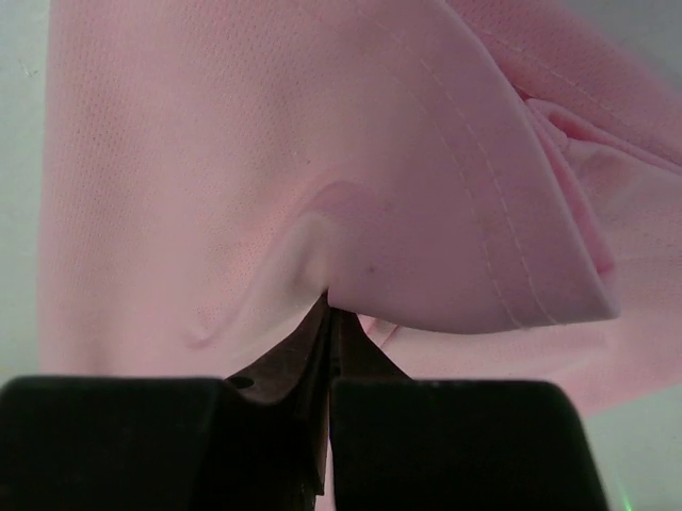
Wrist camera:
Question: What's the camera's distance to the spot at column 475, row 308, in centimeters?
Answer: about 12.5 centimeters

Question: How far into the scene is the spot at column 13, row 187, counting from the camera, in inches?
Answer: about 4.9 inches

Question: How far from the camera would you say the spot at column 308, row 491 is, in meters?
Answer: about 0.076 meters

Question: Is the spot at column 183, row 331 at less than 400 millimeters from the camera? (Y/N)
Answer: Y

